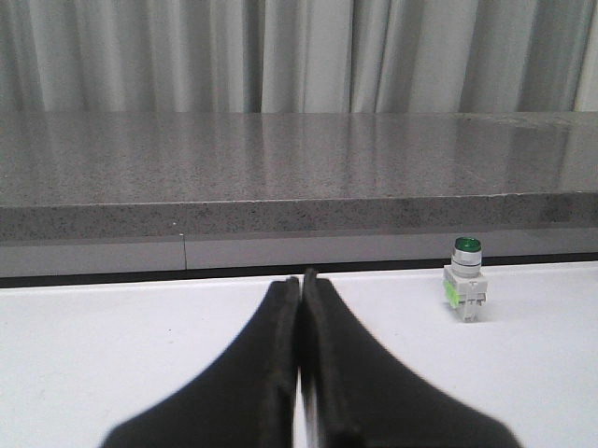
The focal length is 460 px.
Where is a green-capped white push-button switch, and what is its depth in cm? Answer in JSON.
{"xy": [465, 292], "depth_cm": 44.6}
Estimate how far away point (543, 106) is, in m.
1.203
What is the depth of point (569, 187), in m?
0.559
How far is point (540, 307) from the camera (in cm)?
48.5
